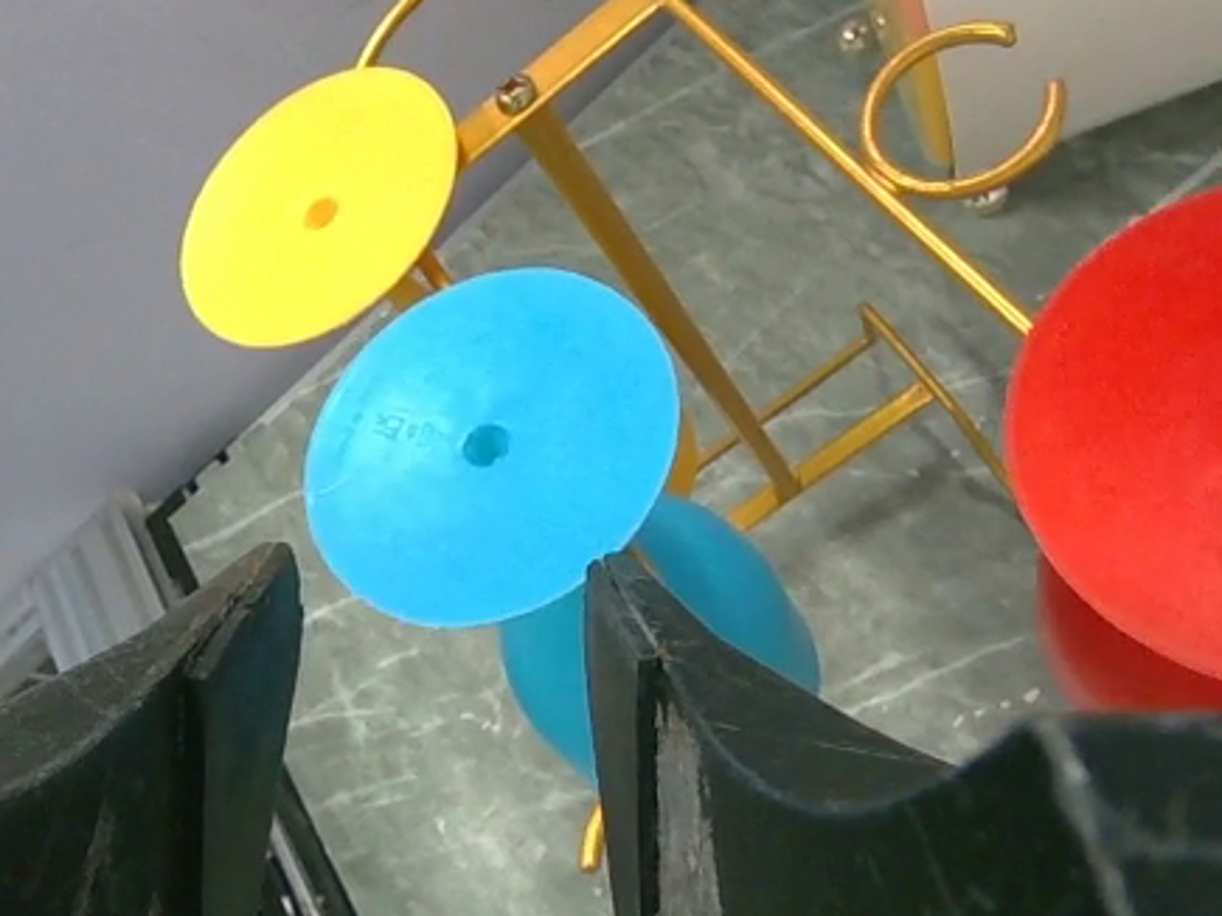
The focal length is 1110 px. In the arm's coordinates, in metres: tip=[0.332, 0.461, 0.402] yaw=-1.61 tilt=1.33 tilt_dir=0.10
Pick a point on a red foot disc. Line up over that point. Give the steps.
Red foot disc: pixel (1184, 406)
Going straight down, the gripper lands at: (921, 803)
Error right in the picture ≈ 0.091 m
Error up in the picture ≈ 0.024 m
Picture right, in the arm's axes = (cos(yaw), sin(yaw)) = (cos(-1.61), sin(-1.61)) = (-0.039, -0.999)
Picture up, in the arm's axes = (-sin(yaw), cos(yaw)) = (0.999, -0.039)
Move = error right × picture right + error up × picture up = 0.091 × (-0.039, -0.999) + 0.024 × (0.999, -0.039) = (0.020, -0.092) m
Target = tip + move = (0.332, 0.461) + (0.020, -0.092) = (0.352, 0.369) m
Distance to move = √(0.020² + (-0.092)²) = 0.094 m
Lined up already (within 0.02 m)? 0.094 ≥ 0.02, so no
